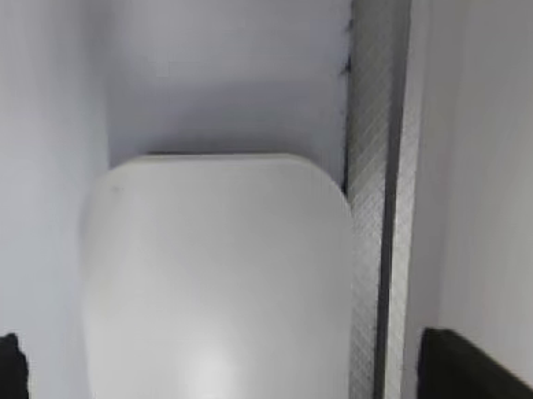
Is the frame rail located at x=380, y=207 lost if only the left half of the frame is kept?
yes

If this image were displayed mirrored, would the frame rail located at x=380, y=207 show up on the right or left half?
left

